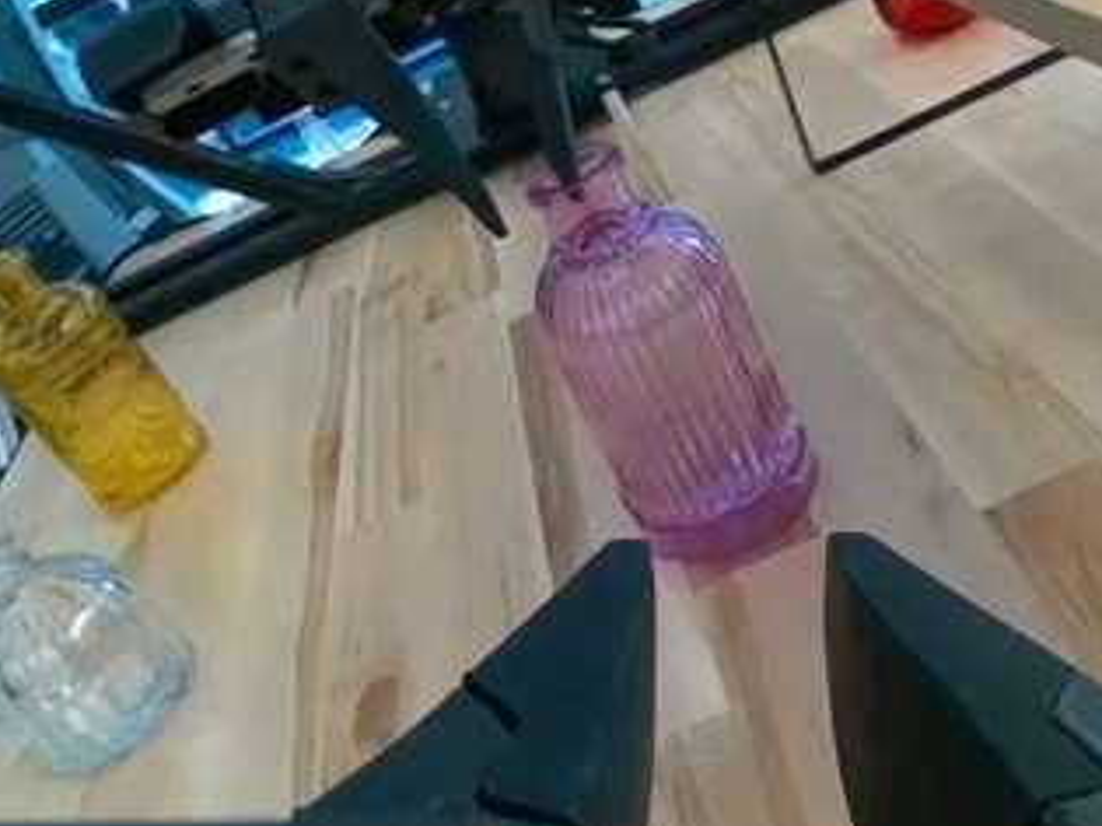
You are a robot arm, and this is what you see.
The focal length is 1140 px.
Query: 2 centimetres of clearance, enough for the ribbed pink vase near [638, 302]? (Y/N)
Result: N
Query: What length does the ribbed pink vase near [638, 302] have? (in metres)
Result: 0.122 metres or so.
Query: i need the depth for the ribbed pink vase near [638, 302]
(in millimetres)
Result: 306 millimetres from the camera.
